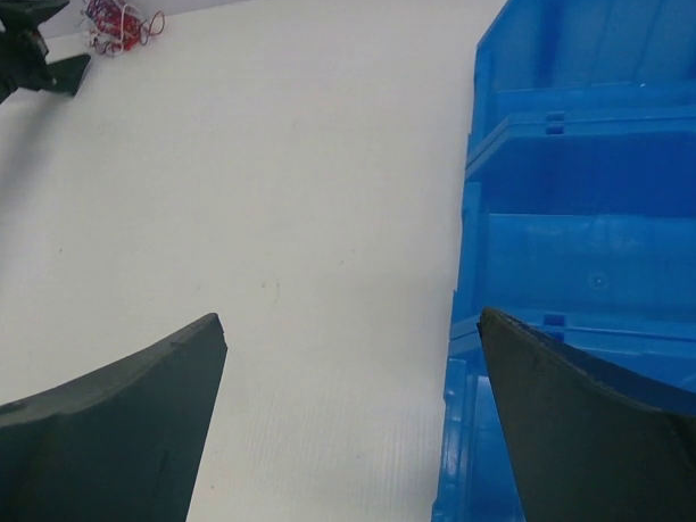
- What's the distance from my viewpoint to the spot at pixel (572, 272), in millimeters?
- 373 millimeters.
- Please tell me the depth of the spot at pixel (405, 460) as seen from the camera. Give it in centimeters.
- 35.2 centimeters.
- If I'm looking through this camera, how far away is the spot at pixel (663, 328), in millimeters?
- 241 millimeters.
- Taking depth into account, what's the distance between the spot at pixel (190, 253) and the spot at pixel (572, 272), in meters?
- 0.392 meters.
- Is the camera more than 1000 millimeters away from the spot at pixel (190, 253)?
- No.
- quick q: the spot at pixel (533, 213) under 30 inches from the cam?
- Yes.
